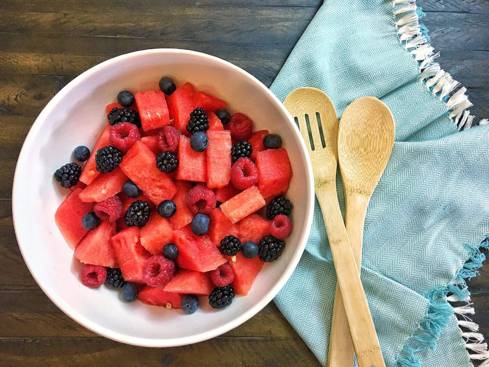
Query: Tell me how wide the raspberry @ (158, 271) is. Answer in cm.
Result: 2.6
Query: Does the bowl rim @ (200, 335) measure wider than 60 cm across? True or false?
Result: False
Query: So how far is the blackberry @ (123, 116) from the white ceramic bowl @ (83, 129)? Answer in cm.
Result: 4.3
Query: Width across the white ceramic bowl @ (83, 129), please. Answer in cm.
Result: 25.0
Query: Can you estimate how far the bowl rim @ (200, 335) is from the fruit salad @ (175, 200)? Answer in cm.
Result: 11.3
Query: Is the width of the fruit salad @ (175, 200) above 43 cm? True or false?
Result: False
